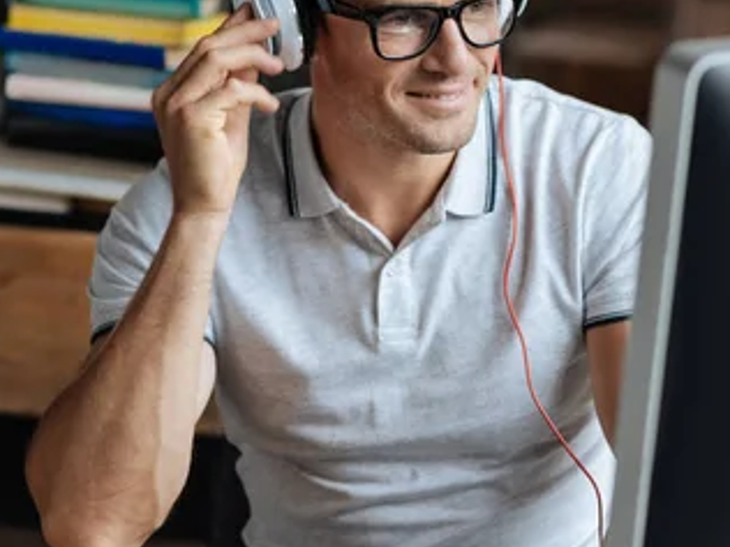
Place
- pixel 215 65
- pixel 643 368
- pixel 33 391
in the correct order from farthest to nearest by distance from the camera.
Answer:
1. pixel 33 391
2. pixel 215 65
3. pixel 643 368

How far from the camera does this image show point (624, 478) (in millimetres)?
1076

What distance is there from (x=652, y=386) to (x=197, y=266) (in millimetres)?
772

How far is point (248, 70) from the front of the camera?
5.95 ft

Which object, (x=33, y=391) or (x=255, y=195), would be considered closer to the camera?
(x=255, y=195)

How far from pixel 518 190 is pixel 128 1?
3.49 ft

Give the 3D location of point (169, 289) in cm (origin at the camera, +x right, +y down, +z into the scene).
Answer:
(-16, 1, 177)

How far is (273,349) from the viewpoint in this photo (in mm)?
1886

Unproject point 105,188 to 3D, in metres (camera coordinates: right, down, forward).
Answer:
(-0.33, -0.11, 2.83)

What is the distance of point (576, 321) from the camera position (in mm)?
1901

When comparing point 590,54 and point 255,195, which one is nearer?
point 255,195

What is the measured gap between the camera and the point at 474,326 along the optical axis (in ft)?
6.20

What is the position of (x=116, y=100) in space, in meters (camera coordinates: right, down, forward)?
(-0.32, -0.23, 2.87)

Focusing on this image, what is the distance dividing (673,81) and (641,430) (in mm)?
171

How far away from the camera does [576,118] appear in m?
1.96

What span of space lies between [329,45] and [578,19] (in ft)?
3.74

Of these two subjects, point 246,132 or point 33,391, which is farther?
point 33,391

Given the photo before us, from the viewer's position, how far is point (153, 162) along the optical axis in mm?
2899

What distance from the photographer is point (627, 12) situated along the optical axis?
9.83 feet

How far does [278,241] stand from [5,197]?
3.45 feet

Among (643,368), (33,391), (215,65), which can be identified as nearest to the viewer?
(643,368)

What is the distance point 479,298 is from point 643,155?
205mm

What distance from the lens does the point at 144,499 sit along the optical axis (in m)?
1.75
